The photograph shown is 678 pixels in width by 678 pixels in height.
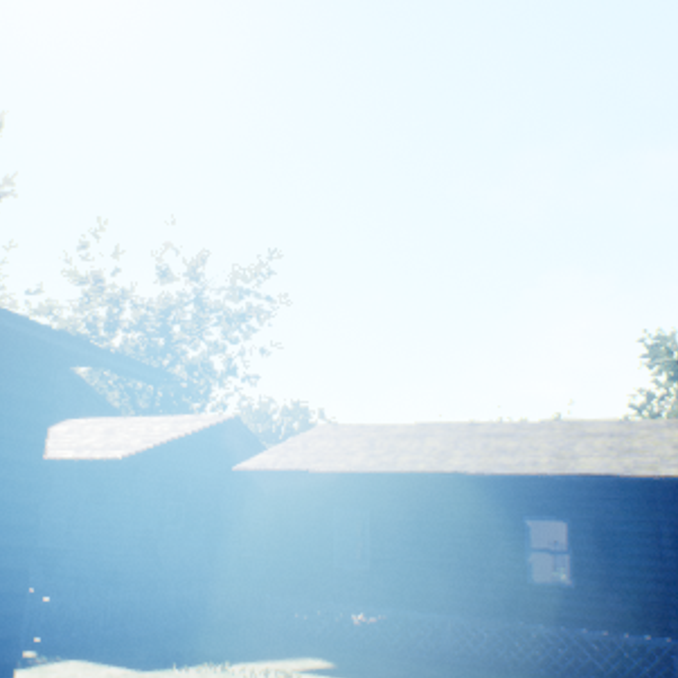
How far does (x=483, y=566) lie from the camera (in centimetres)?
1897

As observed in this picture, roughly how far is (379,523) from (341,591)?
210 centimetres

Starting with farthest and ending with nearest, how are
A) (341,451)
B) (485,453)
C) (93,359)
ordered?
(341,451) > (485,453) > (93,359)

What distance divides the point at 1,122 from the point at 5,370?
14.1 metres

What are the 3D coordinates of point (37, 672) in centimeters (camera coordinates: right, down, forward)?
(-571, 623, 1305)

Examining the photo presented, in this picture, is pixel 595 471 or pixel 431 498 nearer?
pixel 595 471

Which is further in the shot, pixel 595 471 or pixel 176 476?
pixel 176 476

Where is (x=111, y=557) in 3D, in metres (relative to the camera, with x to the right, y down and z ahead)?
(-6.55, 6.17, 19.93)

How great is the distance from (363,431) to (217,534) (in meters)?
6.19

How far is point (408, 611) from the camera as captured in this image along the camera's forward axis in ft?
63.0

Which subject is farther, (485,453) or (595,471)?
(485,453)

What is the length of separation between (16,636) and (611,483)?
48.2 feet

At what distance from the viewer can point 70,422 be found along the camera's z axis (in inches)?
1066

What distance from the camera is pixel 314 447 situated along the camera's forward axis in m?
22.9

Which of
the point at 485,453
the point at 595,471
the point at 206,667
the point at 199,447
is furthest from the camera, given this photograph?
the point at 199,447

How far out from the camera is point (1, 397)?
756 centimetres

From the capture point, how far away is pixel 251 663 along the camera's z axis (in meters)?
16.1

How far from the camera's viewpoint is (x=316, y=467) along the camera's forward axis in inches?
787

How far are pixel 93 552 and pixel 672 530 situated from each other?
14.8 metres

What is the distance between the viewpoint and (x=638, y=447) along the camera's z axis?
19.7 metres

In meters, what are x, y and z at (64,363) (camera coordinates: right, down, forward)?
(-3.28, 0.29, 8.15)

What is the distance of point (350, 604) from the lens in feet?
64.8

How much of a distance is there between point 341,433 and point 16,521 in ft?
57.6
